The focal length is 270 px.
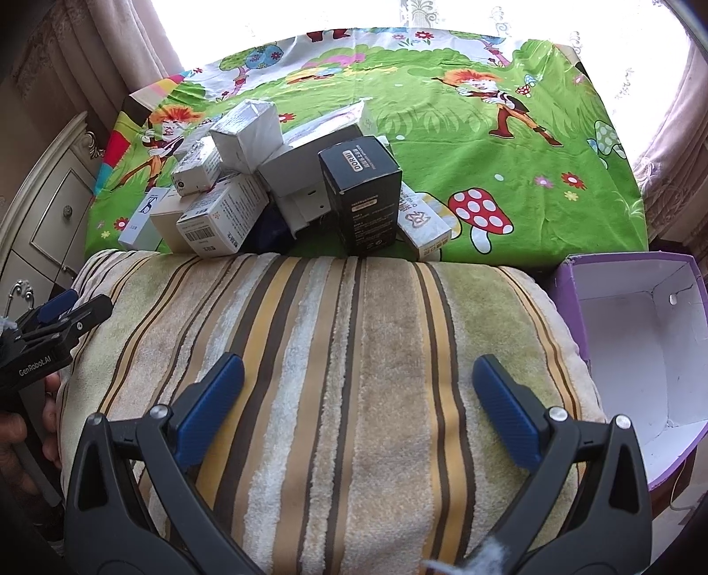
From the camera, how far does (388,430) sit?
8.2 cm

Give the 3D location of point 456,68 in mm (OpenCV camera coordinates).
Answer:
(191, -402, 393)

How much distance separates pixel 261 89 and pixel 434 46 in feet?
1.294

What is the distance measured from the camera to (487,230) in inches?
8.43

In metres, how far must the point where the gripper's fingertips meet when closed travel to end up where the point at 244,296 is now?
0.071

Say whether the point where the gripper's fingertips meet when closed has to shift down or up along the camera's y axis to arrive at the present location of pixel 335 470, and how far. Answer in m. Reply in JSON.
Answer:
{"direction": "down", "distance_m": 0.027}

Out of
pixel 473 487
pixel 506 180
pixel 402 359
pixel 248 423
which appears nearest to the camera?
pixel 473 487

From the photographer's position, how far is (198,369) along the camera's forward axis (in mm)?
104

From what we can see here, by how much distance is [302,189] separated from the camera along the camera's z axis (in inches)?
8.82

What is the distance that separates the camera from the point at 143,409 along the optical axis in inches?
3.27

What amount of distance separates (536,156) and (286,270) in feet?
1.005

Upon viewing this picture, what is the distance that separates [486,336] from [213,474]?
0.126m

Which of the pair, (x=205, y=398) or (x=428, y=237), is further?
(x=428, y=237)

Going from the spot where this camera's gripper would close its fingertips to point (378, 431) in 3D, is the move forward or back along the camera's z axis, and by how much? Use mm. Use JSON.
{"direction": "back", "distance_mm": 47}

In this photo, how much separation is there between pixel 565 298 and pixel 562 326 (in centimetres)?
6.5

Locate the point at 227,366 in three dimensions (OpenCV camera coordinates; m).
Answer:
(-0.050, 0.035, 0.091)

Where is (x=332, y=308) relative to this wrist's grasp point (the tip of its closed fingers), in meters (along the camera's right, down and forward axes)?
(-0.013, -0.020, 0.001)

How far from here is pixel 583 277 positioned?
175 millimetres

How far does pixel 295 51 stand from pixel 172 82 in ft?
1.026

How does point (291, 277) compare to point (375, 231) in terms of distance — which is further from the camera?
point (375, 231)

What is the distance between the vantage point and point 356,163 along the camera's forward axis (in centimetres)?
14.5

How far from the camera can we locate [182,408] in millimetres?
65

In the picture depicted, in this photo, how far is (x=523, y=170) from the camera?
0.799ft

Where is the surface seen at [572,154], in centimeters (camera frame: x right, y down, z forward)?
(28.4, -15.9, 25.1)

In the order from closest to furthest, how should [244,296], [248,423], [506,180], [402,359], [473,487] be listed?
[473,487], [248,423], [402,359], [244,296], [506,180]

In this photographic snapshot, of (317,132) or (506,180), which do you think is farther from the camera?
(506,180)

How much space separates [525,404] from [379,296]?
8.8cm
